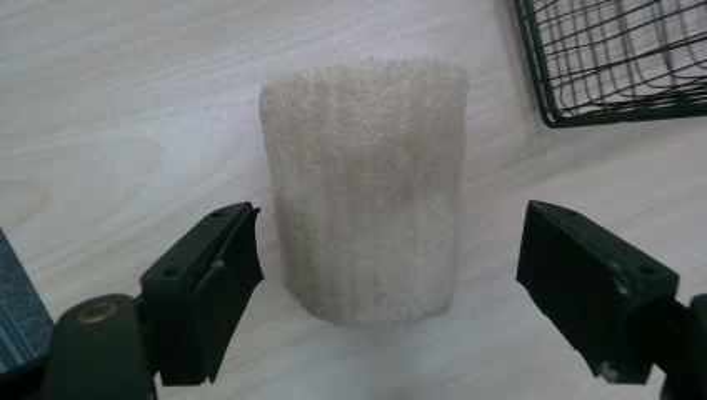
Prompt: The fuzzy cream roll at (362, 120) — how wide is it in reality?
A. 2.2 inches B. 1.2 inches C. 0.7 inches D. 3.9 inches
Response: A

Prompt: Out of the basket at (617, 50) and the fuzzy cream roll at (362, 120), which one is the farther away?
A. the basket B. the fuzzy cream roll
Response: A

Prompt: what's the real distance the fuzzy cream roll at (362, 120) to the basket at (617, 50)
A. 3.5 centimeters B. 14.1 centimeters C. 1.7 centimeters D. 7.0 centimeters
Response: B

